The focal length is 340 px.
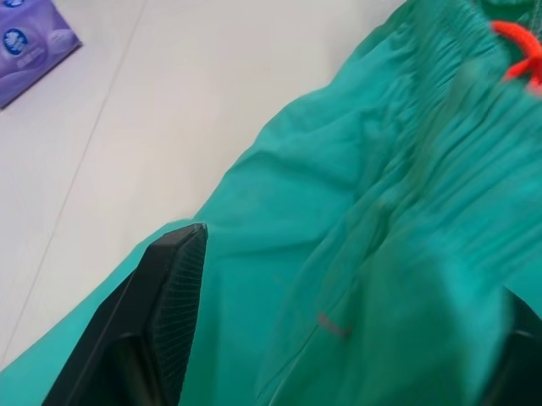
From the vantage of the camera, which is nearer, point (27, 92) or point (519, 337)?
point (519, 337)

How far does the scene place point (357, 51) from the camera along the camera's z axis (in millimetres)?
214

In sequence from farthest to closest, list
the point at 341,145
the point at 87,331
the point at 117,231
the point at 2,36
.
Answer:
the point at 2,36 → the point at 117,231 → the point at 341,145 → the point at 87,331

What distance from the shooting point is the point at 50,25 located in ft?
1.151

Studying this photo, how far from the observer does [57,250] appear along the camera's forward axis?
0.740 ft

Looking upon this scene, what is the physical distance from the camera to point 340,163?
0.157 meters

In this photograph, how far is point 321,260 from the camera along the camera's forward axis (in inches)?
5.02

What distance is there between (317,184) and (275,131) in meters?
0.047

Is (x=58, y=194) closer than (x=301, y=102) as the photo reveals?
No

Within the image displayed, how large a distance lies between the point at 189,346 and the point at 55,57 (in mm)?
406

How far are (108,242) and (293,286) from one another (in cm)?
14.8

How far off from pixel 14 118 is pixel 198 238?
346 mm

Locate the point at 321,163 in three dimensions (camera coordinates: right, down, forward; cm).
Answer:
(2.4, -1.9, 15.8)

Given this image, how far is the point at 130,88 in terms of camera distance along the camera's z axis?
1.029 feet

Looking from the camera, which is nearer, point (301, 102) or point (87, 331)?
point (87, 331)

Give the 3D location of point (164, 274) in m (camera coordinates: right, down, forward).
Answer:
(-0.023, 0.015, 0.072)

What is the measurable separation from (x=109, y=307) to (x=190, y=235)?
30mm

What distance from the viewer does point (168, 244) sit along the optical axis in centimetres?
8.3

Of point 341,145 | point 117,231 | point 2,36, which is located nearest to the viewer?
point 341,145

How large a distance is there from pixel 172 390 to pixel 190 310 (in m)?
0.019

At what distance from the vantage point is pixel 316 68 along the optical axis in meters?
0.259

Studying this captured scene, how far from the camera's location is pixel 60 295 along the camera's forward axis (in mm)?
206

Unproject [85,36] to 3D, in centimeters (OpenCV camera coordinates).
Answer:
(-22.6, -20.3, 39.7)
